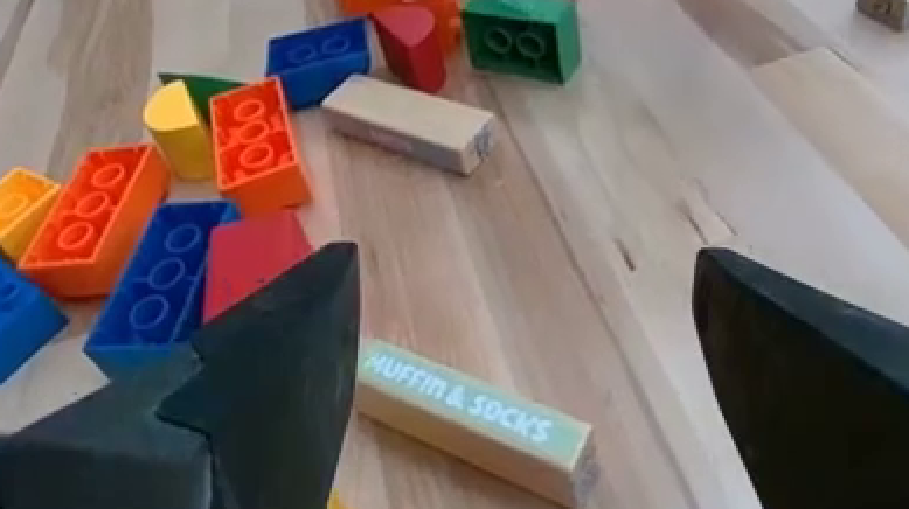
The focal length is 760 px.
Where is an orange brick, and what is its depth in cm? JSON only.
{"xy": [85, 243], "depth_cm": 27.7}
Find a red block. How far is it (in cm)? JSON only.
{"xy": [255, 248], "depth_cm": 24.9}
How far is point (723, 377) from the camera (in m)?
0.096
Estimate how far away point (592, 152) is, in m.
0.296
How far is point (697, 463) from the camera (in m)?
0.201
